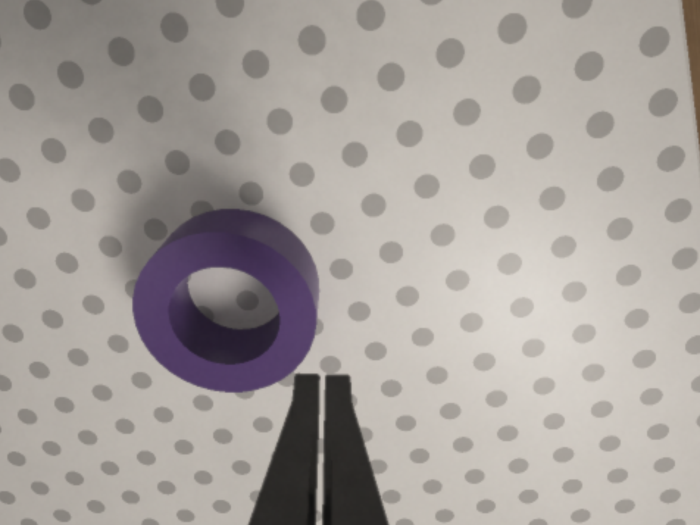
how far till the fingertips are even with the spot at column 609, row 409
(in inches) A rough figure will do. 2 inches
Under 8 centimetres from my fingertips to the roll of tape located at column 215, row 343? yes
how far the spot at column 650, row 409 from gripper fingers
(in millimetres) 129 millimetres
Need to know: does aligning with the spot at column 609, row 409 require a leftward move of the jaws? no
